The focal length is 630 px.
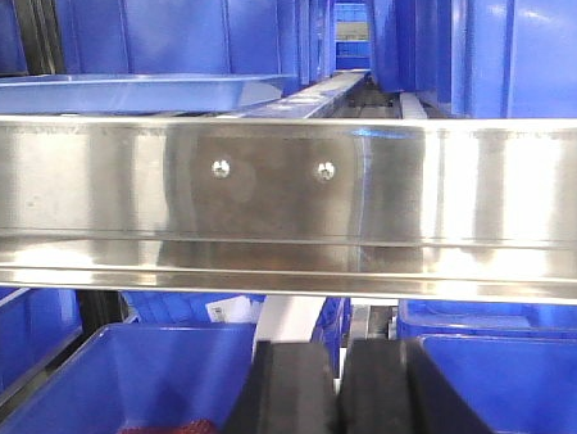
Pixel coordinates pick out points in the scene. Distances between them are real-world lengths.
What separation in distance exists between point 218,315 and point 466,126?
747mm

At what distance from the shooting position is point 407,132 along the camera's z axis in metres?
0.331

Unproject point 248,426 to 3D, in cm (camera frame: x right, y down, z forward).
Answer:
(-0.6, 3.0, 9.1)

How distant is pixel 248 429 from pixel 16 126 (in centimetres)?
31.4

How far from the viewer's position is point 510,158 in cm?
31.7

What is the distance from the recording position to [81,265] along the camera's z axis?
38.2 cm

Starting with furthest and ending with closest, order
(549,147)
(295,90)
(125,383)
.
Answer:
(125,383) → (295,90) → (549,147)

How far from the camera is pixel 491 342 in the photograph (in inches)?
35.90

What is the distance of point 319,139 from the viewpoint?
338 millimetres

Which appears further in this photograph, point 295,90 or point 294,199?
point 295,90

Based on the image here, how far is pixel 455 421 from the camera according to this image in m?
0.086

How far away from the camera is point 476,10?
41.1cm

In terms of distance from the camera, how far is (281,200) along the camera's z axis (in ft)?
1.124

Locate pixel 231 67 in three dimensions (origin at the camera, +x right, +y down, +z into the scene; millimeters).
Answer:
(-74, -195, 833)

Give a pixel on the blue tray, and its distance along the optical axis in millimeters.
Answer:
(104, 91), 563 millimeters

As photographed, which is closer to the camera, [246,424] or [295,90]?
[246,424]

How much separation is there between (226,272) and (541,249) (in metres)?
0.173

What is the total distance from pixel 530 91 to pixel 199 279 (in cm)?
25.0
